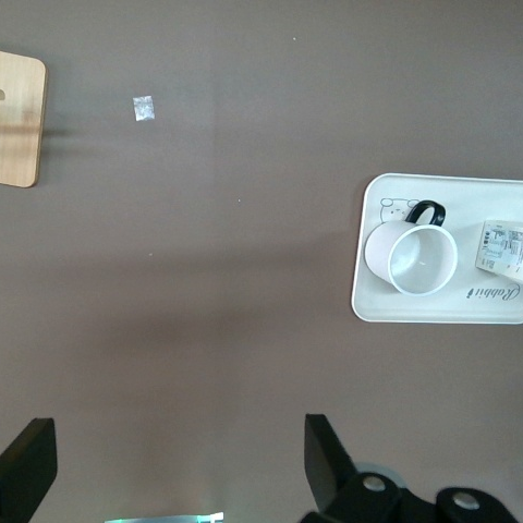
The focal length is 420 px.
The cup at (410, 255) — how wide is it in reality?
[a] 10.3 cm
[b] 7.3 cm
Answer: a
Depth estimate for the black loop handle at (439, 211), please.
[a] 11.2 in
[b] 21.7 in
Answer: b
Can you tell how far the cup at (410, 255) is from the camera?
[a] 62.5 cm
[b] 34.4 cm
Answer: a
